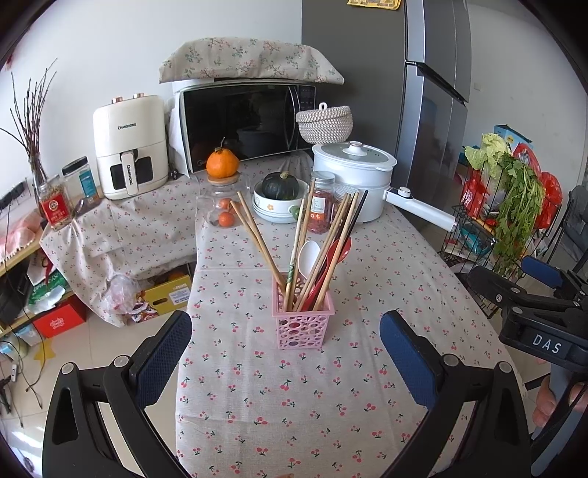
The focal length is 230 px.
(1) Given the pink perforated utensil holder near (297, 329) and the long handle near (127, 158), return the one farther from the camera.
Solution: long handle
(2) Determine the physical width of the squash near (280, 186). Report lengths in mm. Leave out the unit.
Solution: 97
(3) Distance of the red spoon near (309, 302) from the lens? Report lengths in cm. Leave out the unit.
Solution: 31
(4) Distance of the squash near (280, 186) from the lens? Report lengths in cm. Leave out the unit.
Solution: 56
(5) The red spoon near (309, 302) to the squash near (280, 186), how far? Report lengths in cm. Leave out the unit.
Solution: 35
